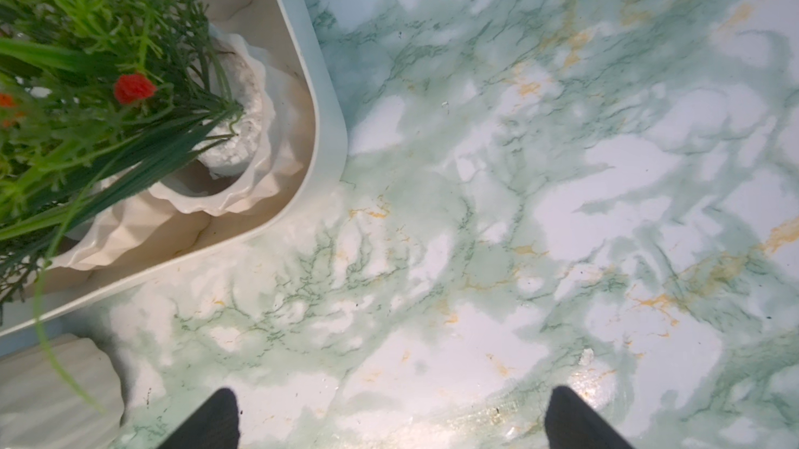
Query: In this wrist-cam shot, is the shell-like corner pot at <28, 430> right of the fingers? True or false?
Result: false
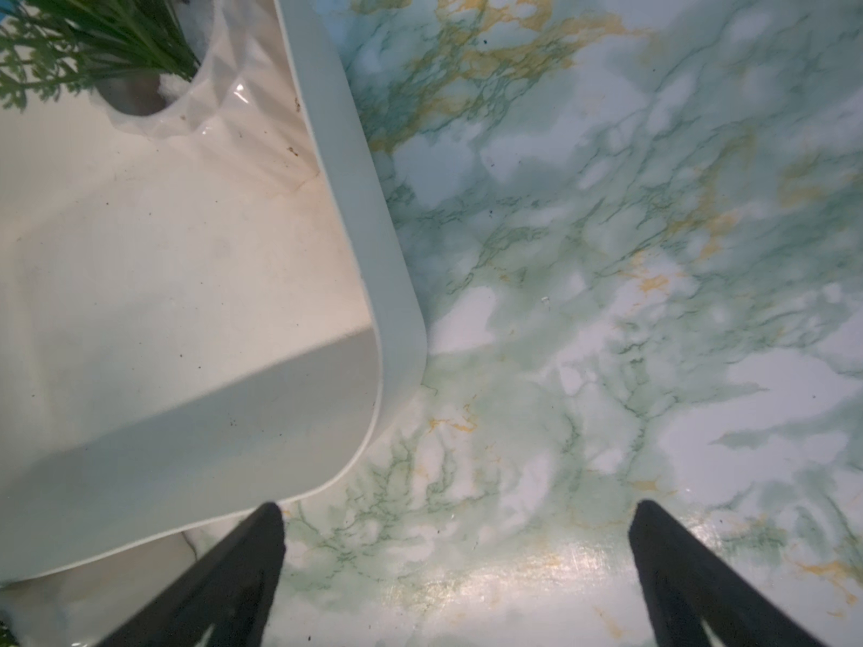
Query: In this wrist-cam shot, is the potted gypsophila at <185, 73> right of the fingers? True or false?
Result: false
